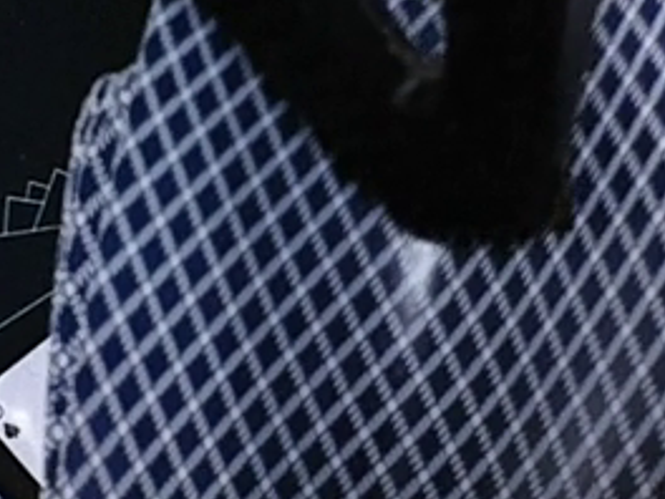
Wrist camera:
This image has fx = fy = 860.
The surface at (437, 381) appears at a camera distance of 0.074 m.
The estimated depth of the surface at (326, 182) from the camera is 0.074 m.
The distance from the camera to the surface at (530, 467) is 0.071 m.
Looking through the camera, the surface at (154, 293) is about 0.072 m away.
The distance separating the surface at (154, 293) and the surface at (437, 381) is roughly 0.025 m.
Along the camera's viewing axis, the surface at (525, 475) is 0.071 m out.
The surface at (615, 250) appears at a camera distance of 0.072 m.
